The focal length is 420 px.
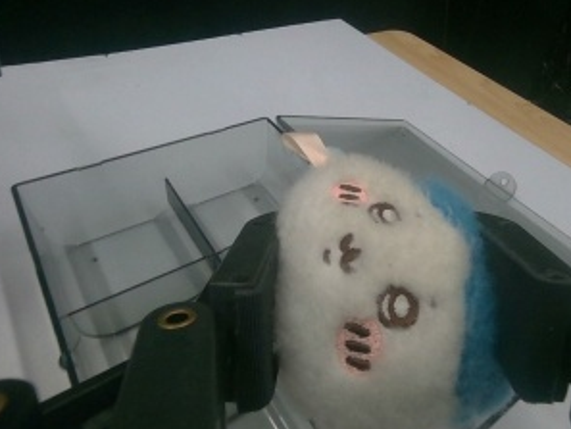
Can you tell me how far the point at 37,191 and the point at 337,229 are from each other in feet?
0.56

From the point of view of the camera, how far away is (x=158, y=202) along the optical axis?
234 mm

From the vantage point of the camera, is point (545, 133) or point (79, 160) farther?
point (545, 133)

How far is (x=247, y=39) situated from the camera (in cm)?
42.2

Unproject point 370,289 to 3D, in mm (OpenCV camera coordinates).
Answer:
(14, 12, 65)

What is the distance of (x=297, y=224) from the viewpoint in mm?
74

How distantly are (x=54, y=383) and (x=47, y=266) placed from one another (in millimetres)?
47

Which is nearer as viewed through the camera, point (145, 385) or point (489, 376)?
point (145, 385)

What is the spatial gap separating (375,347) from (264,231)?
28 mm

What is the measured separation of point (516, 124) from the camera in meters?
0.37

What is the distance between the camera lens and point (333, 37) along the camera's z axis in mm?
442

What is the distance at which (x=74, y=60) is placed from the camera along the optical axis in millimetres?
365

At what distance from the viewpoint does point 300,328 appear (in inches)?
2.70

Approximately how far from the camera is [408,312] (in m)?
0.07

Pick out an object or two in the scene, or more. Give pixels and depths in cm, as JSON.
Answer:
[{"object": "white plush toy", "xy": [377, 295], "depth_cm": 6.5}]

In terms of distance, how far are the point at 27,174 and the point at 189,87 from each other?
137 mm

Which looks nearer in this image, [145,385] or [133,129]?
[145,385]

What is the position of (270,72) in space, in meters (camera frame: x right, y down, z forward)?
(-0.012, -0.127, 0.377)
